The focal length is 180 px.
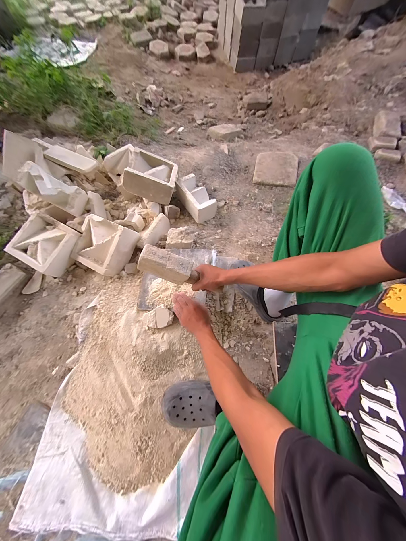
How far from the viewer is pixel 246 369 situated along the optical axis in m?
0.605

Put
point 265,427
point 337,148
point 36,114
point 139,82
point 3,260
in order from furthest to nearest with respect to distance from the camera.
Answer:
point 139,82 → point 36,114 → point 3,260 → point 337,148 → point 265,427

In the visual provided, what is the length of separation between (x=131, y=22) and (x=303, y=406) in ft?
9.823

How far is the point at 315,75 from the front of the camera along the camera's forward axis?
49.59 inches

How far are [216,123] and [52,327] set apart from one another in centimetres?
174.3

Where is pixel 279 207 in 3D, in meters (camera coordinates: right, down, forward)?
(0.359, -0.298, 0.834)

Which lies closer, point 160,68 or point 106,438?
point 106,438

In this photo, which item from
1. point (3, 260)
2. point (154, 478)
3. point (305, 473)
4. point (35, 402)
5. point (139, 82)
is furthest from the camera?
point (139, 82)

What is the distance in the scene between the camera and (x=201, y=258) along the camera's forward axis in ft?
2.227

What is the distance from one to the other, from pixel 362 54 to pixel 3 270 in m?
2.447

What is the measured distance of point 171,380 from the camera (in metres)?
0.554

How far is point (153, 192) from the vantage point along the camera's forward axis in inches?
29.73

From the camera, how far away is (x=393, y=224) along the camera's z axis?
75.9 cm

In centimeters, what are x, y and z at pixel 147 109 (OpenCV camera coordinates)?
(-46.3, -133.5, 146.9)

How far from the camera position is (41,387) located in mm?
597

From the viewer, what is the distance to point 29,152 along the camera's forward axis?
0.743m

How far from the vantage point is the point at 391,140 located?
36.58 inches

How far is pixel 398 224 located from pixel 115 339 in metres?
1.219

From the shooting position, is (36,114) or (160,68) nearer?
(36,114)

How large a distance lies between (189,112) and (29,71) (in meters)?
1.036

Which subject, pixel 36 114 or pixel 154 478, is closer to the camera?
pixel 154 478

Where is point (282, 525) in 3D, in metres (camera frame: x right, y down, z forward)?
(0.071, 0.228, 0.158)

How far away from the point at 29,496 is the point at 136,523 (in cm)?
30.3
